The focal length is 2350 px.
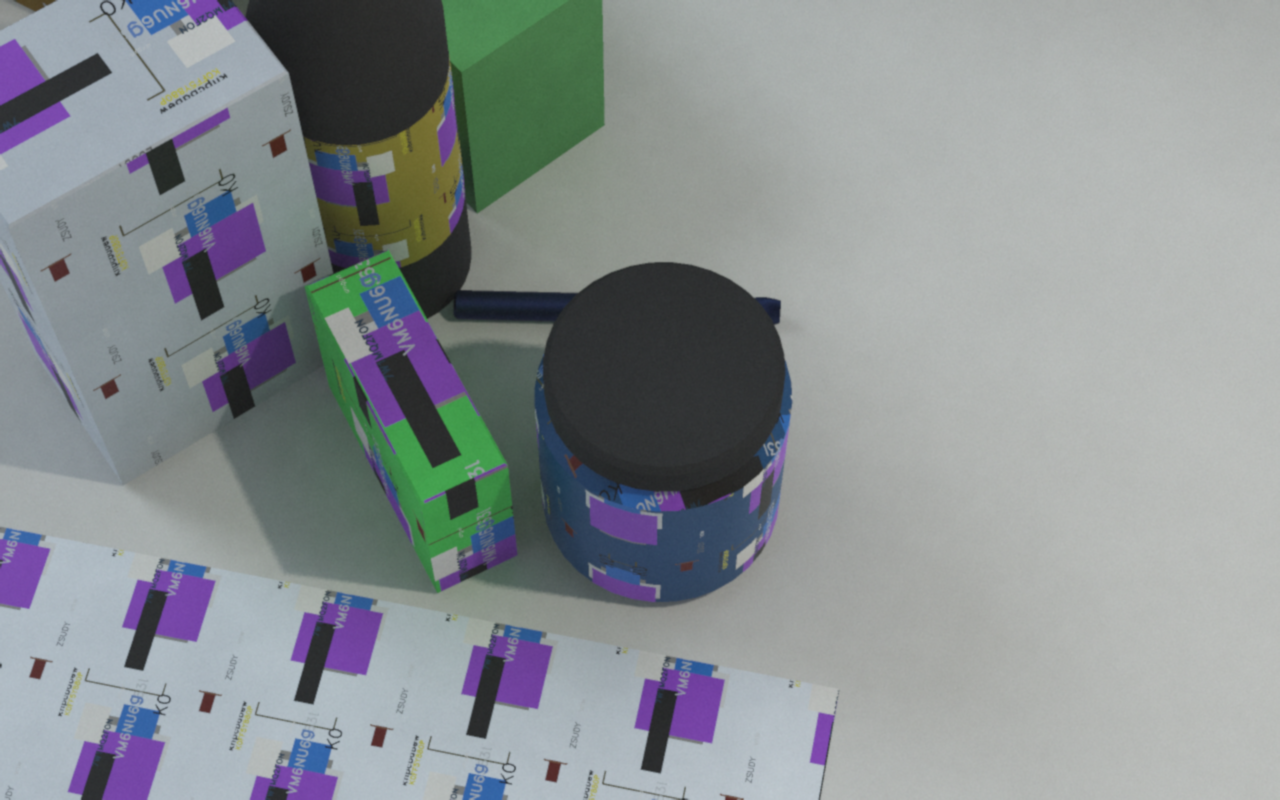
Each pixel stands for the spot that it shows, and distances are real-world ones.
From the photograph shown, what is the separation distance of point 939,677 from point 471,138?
239 mm

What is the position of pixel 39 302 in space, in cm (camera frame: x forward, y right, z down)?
(68.3, -17.5, -2.8)

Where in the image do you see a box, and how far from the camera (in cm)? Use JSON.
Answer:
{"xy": [414, 420], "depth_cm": 72.1}

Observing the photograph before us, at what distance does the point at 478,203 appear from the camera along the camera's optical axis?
0.833 meters

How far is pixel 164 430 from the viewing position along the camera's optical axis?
0.776m

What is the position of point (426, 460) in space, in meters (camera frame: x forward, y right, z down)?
(0.715, -0.065, 0.018)

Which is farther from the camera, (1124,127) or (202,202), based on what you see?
(1124,127)

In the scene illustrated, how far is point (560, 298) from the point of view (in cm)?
81.0

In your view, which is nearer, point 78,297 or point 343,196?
point 78,297

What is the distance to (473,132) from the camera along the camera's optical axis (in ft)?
2.607

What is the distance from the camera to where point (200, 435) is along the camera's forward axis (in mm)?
793

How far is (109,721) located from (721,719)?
0.195 meters

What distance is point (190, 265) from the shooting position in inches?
27.98

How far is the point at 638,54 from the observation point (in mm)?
870

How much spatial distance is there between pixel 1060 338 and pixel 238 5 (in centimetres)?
32.9

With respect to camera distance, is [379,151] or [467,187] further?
[467,187]

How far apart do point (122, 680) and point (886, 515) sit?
0.256 meters

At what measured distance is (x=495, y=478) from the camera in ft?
2.358
